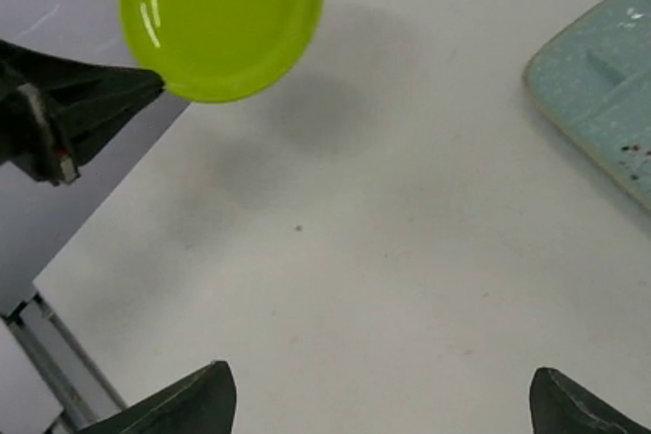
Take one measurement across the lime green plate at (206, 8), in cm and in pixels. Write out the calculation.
Real span ≈ 14.4 cm
Edges: (120, 8), (319, 8)
Apparent span = 319 - 120 = 199 px
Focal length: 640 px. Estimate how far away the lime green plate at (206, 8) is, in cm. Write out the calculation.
Distance = focal length * real span / apparent span = 640 * 14.4 / 199 = 46.3 cm
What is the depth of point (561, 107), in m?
0.472
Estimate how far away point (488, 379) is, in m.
0.419
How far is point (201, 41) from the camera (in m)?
0.450
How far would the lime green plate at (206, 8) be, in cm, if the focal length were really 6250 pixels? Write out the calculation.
Distance = focal length * real span / apparent span = 6250 * 14.4 / 199 = 452.3 cm
